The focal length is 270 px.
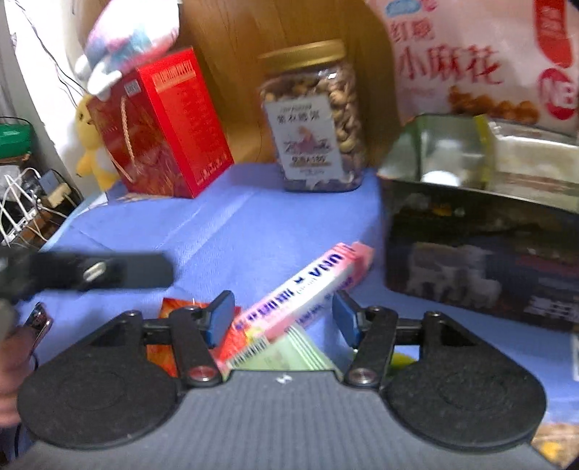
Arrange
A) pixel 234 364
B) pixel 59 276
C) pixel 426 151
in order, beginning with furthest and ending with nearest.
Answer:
pixel 426 151 → pixel 234 364 → pixel 59 276

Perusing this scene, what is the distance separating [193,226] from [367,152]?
225 mm

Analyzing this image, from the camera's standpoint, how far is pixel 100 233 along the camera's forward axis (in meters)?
0.342

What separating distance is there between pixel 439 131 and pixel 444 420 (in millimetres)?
220

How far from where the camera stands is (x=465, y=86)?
0.160 metres

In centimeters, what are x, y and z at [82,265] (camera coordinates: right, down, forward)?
(-8.9, 1.4, 9.5)

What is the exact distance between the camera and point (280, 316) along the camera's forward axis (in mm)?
150

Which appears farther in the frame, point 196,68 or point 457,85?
point 196,68

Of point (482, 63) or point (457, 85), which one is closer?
point (482, 63)

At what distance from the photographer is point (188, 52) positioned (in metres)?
0.289

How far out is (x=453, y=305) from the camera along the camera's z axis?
14.4 cm

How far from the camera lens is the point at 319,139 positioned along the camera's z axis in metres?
0.249

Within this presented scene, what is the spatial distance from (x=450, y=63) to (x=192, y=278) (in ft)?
0.958

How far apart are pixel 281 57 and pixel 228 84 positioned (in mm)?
170

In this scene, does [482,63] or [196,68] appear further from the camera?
[196,68]

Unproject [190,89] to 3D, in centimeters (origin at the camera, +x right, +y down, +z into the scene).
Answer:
(-12.6, -19.5, 31.0)

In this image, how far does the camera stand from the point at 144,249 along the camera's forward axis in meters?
0.278

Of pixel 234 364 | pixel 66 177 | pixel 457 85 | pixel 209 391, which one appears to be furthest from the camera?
pixel 66 177

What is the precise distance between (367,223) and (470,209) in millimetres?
129

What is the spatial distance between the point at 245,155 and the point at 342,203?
0.706 ft

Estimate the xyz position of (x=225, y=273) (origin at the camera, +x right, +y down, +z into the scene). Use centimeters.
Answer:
(-4.9, 3.3, 22.2)

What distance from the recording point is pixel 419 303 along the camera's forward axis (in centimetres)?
15.6

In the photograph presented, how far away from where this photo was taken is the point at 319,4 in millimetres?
220
